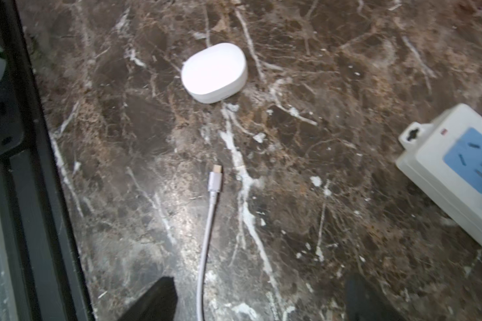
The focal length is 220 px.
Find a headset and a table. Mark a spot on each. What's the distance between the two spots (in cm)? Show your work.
Headset: pixel (214, 71), depth: about 19.5 cm
Table: pixel (372, 51), depth: about 21.4 cm
Gap in the image plane: about 15.2 cm
Depth gap = 21.4 - 19.5 = 1.9 cm
Total distance = sqrt(gap in the image plane^2 + depth gap^2) = sqrt(15.2^2 + 1.9^2) = 15.3 cm
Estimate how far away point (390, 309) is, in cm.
7.3
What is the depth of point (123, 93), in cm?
22.8
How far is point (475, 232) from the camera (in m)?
0.166
